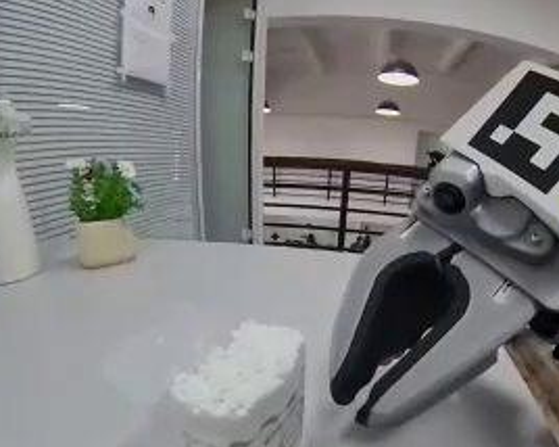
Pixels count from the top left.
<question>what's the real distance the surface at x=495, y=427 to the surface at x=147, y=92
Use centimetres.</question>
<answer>Taking depth into account, the surface at x=495, y=427 and the surface at x=147, y=92 are 155.7 cm apart.</answer>
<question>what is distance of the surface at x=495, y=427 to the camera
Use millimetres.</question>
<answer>The surface at x=495, y=427 sits 151 mm from the camera.</answer>
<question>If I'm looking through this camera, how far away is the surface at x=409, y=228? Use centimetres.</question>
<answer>The surface at x=409, y=228 has a depth from the camera of 17.8 cm.</answer>
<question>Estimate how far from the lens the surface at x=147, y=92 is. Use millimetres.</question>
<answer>The surface at x=147, y=92 has a depth from the camera of 1350 mm.</answer>
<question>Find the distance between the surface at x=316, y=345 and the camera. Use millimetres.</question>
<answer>The distance from the camera to the surface at x=316, y=345 is 269 mm.</answer>
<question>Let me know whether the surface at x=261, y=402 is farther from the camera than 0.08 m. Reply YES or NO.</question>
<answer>YES.</answer>
